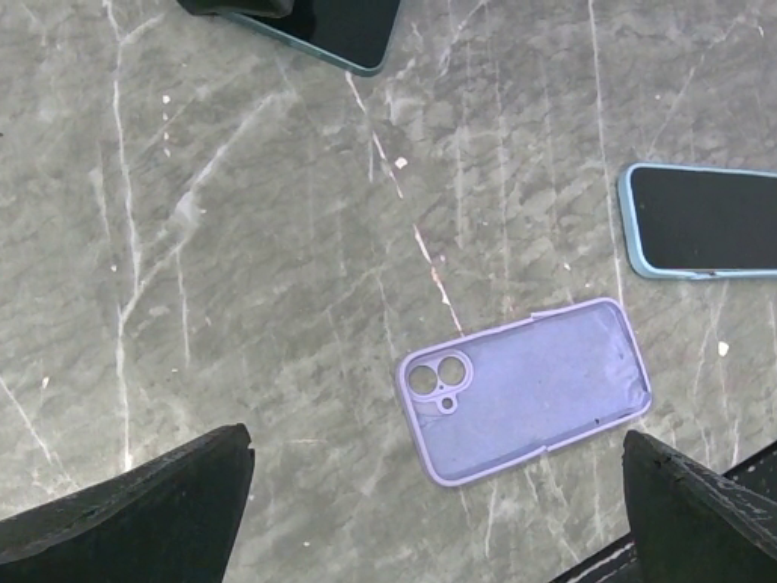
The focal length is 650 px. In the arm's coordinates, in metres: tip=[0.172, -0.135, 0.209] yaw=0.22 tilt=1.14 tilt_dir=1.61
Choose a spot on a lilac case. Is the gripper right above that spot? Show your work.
Lilac case: pixel (539, 384)
Where the gripper would land: (307, 478)
Offset right in the picture: about 0.129 m
Offset up in the picture: about 0.058 m
Picture right, in the arm's axes = (cos(yaw), sin(yaw)) = (cos(0.22), sin(0.22)) = (0.976, 0.218)
Picture up, in the arm's axes = (-sin(yaw), cos(yaw)) = (-0.218, 0.976)
Move = offset right * picture right + offset up * picture up = 0.129 * (0.976, 0.218) + 0.058 * (-0.218, 0.976) = (0.113, 0.085) m
Target = tip + move = (0.172, -0.135) + (0.113, 0.085) = (0.285, -0.050) m
Length of the move = sqrt(0.113^2 + 0.085^2) = 0.141 m
Lined up (within 0.02 m)? 0.141 >= 0.02, so no
